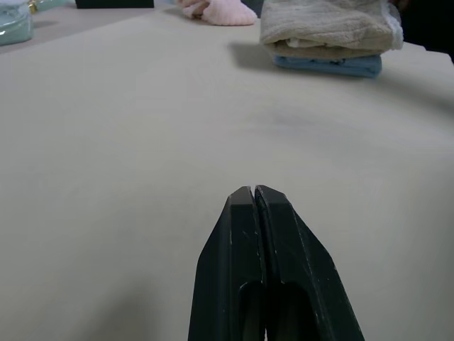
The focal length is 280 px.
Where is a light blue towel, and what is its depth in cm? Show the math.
Location: (328, 65)
Opposite edges: (277, 66), (381, 66)
Span in the image = 381 − 277 = 104 px
Physical span ≈ 13.7 cm
Distance from the camera = focal length × physical span ÷ span in the image = 280 × 13.7 ÷ 104 = 36.9 cm
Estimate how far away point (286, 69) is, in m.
0.38
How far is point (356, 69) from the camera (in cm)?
37.3
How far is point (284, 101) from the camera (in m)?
0.30
